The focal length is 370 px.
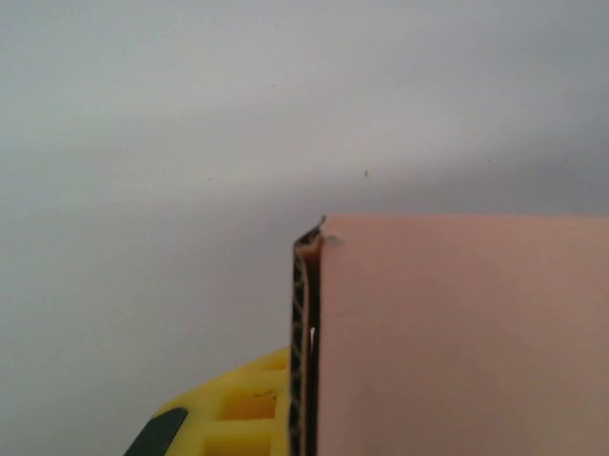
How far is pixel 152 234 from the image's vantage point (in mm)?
204

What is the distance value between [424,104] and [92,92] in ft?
0.779

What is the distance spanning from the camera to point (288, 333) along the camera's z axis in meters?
0.188

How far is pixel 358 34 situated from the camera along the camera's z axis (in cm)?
31.8

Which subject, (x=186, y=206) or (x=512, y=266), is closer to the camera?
(x=512, y=266)

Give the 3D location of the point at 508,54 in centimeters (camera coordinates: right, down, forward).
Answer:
(18.8, -15.8, 33.6)

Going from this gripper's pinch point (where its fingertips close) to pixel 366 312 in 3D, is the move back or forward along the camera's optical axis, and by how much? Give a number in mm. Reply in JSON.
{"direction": "back", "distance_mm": 33}

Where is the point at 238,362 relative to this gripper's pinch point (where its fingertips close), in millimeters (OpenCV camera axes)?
(-32, 30, 85)

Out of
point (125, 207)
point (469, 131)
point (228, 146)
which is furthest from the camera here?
point (469, 131)

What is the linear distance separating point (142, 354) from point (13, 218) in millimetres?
105

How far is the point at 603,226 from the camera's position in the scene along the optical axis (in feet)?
0.223

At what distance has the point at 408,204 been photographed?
0.237 metres

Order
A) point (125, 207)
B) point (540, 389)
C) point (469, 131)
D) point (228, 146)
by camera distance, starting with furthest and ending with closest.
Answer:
1. point (469, 131)
2. point (228, 146)
3. point (125, 207)
4. point (540, 389)

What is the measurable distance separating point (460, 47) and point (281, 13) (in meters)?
0.161

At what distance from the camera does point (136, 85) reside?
10.05 inches

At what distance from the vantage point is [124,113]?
24.2 centimetres

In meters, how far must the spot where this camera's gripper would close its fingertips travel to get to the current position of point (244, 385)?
0.025

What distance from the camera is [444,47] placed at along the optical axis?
0.326 metres

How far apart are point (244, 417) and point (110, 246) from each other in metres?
0.156

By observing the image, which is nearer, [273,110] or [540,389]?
[540,389]

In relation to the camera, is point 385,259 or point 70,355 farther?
point 70,355

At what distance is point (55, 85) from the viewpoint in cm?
24.5

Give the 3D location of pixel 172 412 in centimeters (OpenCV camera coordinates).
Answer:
(-2.2, 3.1, 6.3)

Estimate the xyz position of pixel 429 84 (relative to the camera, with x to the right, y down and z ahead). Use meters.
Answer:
(0.103, -0.116, 0.299)

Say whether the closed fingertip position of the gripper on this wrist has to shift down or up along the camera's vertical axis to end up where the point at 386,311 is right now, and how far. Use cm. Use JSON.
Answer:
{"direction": "up", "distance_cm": 2.1}

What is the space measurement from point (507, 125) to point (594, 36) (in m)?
0.194

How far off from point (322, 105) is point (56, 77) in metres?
0.181
